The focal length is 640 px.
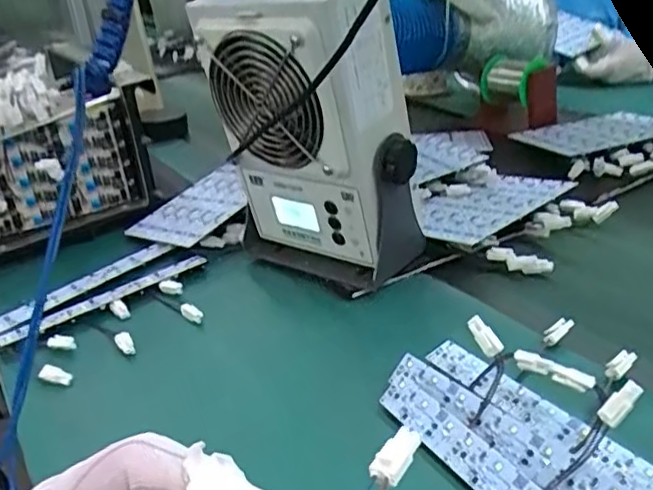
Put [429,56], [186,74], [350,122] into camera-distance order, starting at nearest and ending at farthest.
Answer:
[350,122] < [429,56] < [186,74]

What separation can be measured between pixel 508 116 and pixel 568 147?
0.544 feet

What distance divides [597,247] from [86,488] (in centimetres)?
57.3

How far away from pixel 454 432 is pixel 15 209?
1.912 feet

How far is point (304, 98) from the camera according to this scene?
1.525 ft

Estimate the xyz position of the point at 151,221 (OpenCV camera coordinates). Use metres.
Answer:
(-0.204, -0.027, 0.752)

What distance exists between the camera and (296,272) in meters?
0.634

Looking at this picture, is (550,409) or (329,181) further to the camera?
(329,181)

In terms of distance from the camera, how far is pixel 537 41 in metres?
1.110

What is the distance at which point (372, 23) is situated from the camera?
0.492m

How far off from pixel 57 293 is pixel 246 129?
9.80 inches

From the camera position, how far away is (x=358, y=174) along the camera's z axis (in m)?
0.525

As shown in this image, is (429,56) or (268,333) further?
(429,56)

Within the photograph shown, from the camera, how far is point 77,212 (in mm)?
785

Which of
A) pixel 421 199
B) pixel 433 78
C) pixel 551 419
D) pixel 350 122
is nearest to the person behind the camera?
pixel 551 419

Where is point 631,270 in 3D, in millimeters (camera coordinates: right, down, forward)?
(289, 24, 604)

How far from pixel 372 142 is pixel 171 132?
0.789m

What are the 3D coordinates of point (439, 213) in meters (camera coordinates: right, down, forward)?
(0.119, -0.033, 0.675)

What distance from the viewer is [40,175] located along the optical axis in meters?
0.729

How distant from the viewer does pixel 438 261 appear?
2.019ft

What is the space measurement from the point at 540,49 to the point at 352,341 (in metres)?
0.759

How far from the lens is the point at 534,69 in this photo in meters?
0.920

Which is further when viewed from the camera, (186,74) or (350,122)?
(186,74)
